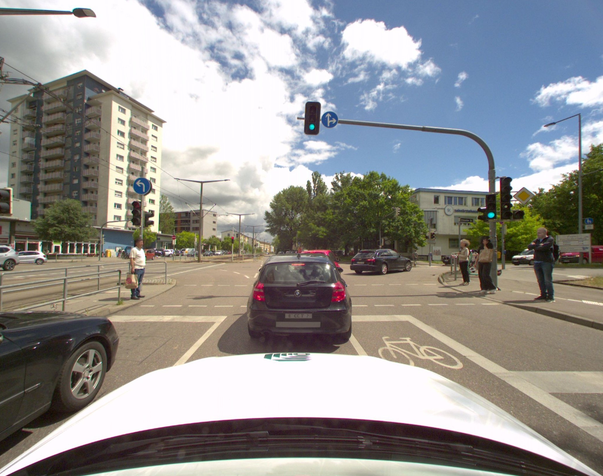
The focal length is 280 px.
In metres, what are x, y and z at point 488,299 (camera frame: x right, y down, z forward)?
(5.15, 1.70, 8.17)

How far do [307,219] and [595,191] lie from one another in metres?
38.3

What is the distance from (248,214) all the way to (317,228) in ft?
75.8

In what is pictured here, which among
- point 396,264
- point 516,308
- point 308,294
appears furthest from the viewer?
point 396,264

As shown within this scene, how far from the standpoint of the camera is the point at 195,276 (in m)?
14.7

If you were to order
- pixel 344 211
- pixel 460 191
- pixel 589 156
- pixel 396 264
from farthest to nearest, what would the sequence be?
pixel 460 191
pixel 344 211
pixel 589 156
pixel 396 264

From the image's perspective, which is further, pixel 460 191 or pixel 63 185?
pixel 63 185

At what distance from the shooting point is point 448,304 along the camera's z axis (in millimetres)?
7471

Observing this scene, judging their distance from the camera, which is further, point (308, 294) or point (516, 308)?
point (516, 308)

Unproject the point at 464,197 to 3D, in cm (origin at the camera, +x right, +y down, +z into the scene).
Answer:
(2465, -607, 4507)

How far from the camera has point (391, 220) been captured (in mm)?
34986

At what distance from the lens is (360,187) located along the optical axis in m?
40.7

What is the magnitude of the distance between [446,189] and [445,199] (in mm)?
1485

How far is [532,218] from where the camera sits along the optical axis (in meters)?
38.7

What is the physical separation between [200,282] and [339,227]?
104 feet

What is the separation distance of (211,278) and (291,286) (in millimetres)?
11058

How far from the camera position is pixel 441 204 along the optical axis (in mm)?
43948

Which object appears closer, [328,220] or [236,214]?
[328,220]

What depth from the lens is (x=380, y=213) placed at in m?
44.3

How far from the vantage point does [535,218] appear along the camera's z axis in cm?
3899

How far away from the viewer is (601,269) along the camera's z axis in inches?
665

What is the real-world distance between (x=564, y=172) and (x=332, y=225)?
88.2ft

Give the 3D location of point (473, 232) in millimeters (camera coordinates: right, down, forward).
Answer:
(24760, -714, 42863)
